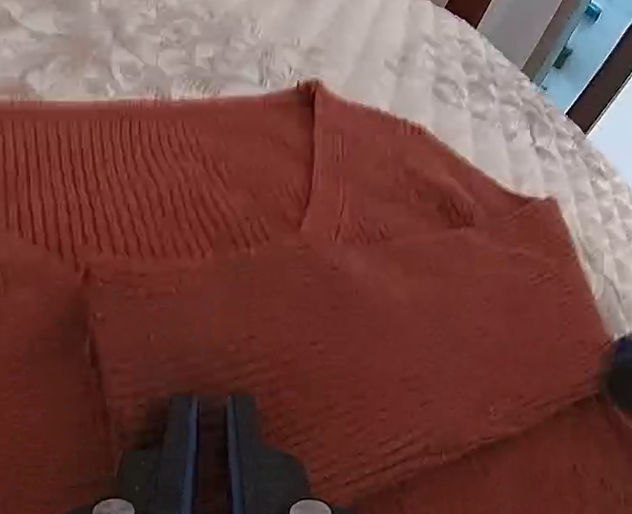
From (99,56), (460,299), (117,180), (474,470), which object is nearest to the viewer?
(474,470)

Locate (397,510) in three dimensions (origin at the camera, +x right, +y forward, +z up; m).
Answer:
(0.025, 0.133, -0.068)

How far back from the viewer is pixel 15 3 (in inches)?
9.34

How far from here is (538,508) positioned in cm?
15.1

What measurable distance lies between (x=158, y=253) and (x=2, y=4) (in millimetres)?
201

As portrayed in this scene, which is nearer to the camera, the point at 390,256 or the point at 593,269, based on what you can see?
the point at 390,256

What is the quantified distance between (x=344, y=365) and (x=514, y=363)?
2.96 inches

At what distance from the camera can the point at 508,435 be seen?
16.2cm

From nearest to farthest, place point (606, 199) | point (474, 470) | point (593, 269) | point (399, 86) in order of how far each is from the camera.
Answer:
point (474, 470) → point (593, 269) → point (399, 86) → point (606, 199)

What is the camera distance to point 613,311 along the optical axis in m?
0.270

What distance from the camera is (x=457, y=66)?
42.1 cm

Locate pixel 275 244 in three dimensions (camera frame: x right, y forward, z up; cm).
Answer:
(-1.3, 17.5, 0.4)

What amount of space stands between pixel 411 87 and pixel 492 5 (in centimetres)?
288.5

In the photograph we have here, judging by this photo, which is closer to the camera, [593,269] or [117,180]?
[117,180]

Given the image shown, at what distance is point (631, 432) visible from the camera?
0.194 m

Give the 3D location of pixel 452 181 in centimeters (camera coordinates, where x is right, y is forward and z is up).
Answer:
(6.7, 25.0, 3.6)

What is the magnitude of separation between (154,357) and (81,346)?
0.063 ft

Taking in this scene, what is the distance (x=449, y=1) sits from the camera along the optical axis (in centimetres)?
274.9

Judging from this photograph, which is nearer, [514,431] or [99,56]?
[514,431]

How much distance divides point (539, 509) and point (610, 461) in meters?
0.053

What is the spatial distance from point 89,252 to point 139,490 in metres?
0.087

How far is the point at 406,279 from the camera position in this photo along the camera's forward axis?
0.189m

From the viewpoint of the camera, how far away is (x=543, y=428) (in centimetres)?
17.5
